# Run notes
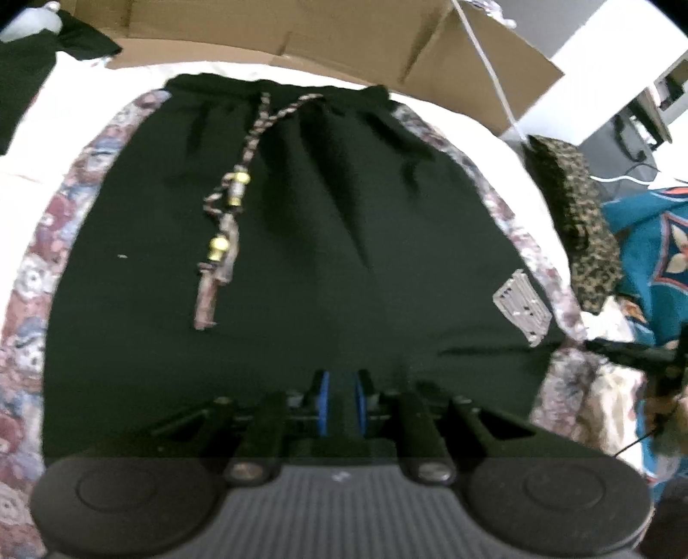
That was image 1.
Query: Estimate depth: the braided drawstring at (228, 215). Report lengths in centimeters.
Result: Approximately 23.4 cm
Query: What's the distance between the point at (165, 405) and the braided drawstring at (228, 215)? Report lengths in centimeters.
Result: Approximately 14.9 cm
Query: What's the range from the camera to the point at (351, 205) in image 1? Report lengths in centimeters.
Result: Approximately 27.0 cm
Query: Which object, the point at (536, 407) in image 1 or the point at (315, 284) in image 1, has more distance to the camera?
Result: The point at (536, 407) in image 1
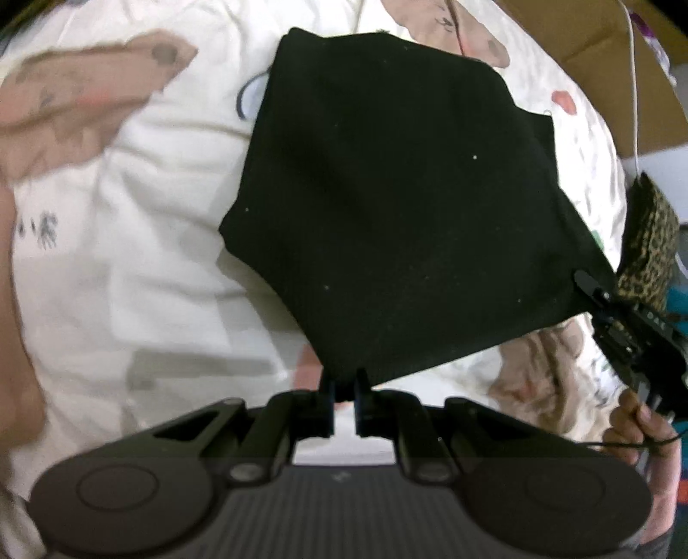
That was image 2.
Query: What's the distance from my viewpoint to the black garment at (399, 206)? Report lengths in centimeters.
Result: Approximately 19.0 cm
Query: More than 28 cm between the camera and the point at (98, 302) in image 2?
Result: No
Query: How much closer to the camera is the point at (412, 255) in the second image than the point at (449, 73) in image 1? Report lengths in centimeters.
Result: 21.3 cm
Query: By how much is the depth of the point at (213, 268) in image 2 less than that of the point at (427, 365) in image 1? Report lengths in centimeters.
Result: 7.7 cm
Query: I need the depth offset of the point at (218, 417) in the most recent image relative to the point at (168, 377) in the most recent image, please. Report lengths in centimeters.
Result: Approximately -8.8 cm
